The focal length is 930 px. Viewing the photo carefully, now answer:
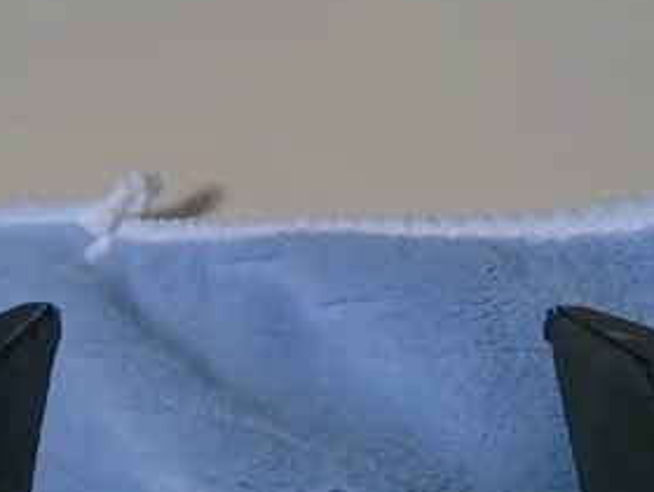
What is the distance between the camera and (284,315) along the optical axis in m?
0.216

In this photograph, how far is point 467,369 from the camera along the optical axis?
186 millimetres

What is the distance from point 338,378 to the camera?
20.4cm

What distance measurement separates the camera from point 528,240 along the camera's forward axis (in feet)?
0.604

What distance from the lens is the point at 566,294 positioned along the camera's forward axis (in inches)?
7.06

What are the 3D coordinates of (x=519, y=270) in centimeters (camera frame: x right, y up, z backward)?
(3.7, -0.5, -18.5)

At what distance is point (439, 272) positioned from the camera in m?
0.195

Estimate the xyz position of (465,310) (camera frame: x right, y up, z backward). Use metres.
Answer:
(0.027, -0.013, -0.189)

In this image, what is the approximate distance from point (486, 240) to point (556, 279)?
0.65 inches

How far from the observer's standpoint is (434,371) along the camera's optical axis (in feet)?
0.624

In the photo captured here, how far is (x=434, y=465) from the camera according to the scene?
7.22 inches

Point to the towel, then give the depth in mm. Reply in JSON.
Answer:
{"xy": [404, 380], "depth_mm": 194}
